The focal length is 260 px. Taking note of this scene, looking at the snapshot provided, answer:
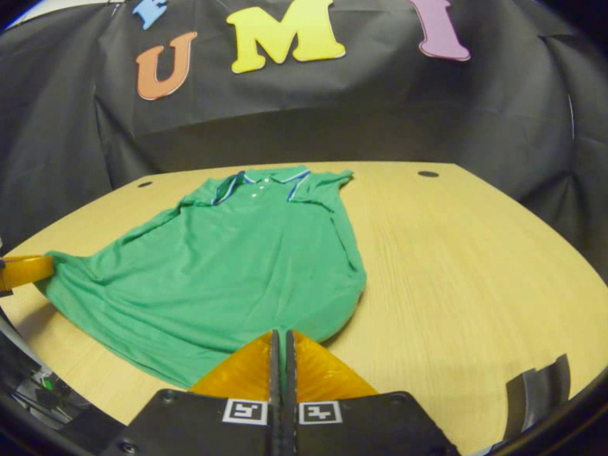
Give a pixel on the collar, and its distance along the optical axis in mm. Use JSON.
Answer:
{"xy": [260, 176], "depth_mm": 578}

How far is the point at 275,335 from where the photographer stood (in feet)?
0.433

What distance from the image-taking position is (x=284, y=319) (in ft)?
0.674

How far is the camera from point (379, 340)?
17.7 centimetres

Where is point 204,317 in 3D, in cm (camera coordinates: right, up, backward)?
(-9.3, -9.6, -20.8)

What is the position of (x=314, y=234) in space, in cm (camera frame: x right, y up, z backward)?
(1.5, -1.0, -33.9)

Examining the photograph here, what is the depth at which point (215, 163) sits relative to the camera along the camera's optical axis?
77.3 cm

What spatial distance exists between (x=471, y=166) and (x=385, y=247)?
54.5cm

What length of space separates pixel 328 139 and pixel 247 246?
1.590 ft

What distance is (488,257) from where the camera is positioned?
0.247 metres

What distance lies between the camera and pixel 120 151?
79.1 centimetres

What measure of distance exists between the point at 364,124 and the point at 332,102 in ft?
0.357

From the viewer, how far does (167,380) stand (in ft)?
0.448

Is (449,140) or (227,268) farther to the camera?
(449,140)

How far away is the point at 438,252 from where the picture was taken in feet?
0.896

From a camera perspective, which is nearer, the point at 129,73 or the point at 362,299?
the point at 362,299

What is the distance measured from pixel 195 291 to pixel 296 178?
1.241 ft

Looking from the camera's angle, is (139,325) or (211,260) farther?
(211,260)
